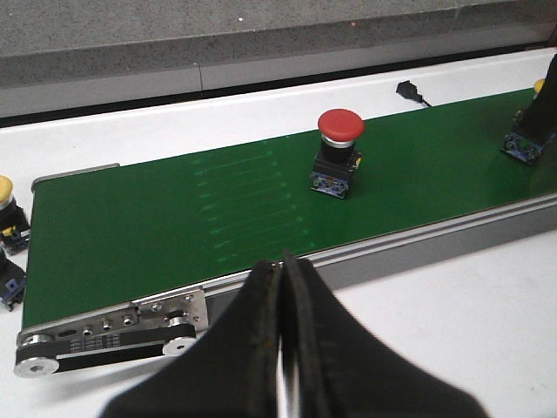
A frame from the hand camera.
In the camera's view, should the gripper head left or right to get from the yellow button at pixel (6, 186) to the red button at pixel (341, 125)?
Answer: Right
From the viewpoint of someone facing the lens, which side is the red button at pixel (341, 125) on when compared to the yellow button at pixel (6, 186), right or left?
Answer: Left
